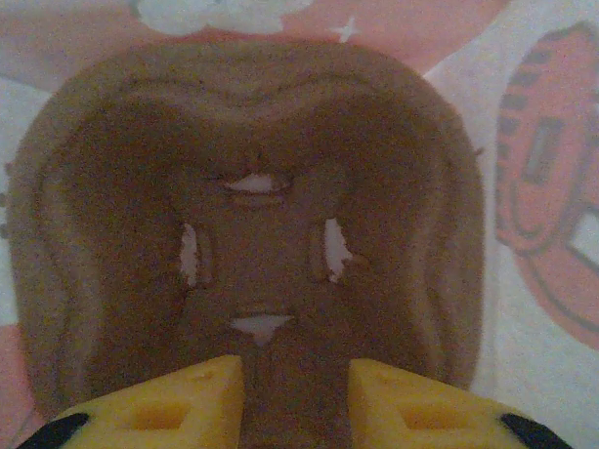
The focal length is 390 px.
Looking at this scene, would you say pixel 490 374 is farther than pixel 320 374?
Yes

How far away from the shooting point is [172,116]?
0.085 meters

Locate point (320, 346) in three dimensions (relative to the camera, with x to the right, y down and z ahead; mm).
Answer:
(6, 39, 121)

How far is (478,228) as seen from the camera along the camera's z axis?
3.50 inches

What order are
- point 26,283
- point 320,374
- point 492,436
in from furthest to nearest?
point 320,374, point 26,283, point 492,436

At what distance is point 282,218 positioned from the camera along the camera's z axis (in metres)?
0.125

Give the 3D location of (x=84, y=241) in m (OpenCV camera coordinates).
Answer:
(-0.047, 0.004, 0.082)

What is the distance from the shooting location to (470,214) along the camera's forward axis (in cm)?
8.8

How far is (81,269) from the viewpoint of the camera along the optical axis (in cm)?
8.1

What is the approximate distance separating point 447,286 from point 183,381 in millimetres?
61

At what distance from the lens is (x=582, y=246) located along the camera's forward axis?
5.17 inches

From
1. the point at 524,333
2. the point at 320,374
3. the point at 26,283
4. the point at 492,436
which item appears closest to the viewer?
the point at 492,436

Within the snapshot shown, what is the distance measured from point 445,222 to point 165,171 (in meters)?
0.077

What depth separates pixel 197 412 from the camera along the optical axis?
0.211ft

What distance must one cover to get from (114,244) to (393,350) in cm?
7.7

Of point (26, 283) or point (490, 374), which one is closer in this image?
point (26, 283)

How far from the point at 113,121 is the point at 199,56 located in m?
0.024

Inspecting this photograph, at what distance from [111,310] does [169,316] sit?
2.6 centimetres

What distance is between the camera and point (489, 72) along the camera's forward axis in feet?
0.406

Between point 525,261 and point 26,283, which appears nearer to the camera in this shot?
point 26,283

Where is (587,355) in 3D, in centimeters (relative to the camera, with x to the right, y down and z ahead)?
(10.2, 4.6, 13.6)

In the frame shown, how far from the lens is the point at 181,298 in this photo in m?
0.120

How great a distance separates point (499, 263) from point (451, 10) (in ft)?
0.274
